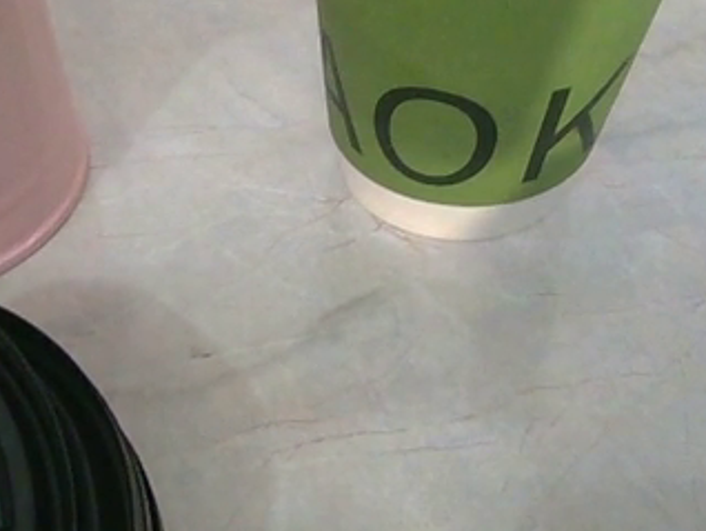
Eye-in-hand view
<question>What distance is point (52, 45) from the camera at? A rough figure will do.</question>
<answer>Approx. 21 cm.</answer>
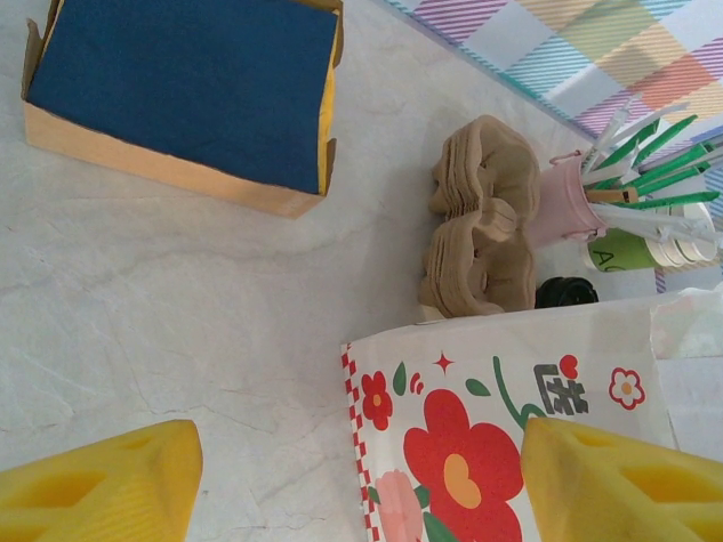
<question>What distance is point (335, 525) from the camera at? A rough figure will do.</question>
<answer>Approx. 36 cm.</answer>
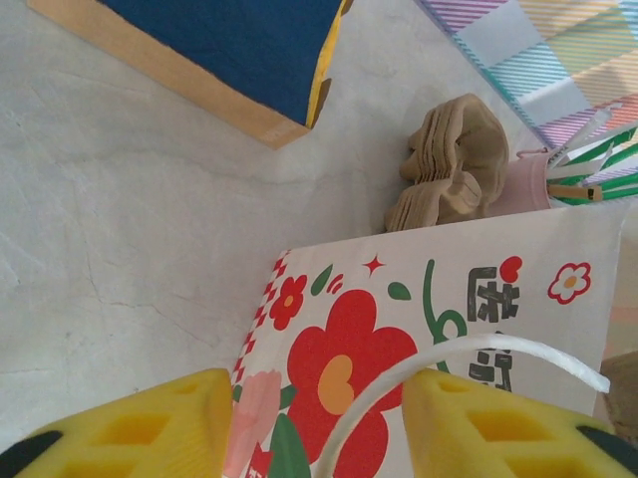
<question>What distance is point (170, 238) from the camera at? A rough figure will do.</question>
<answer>Approx. 30 cm.</answer>
